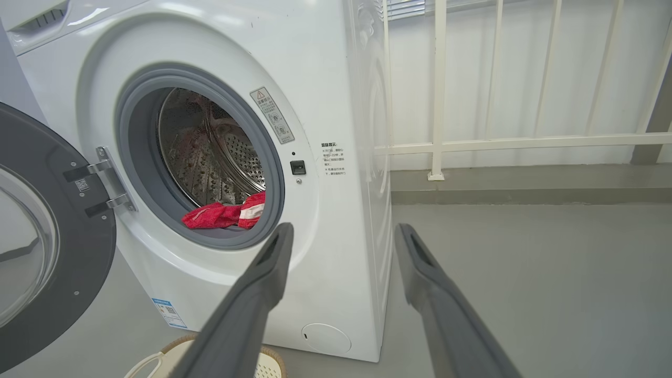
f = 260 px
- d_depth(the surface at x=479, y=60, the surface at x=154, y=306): 7 in
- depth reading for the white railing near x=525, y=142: 40 in
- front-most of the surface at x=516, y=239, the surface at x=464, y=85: the surface at x=516, y=239
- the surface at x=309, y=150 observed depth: 15 in
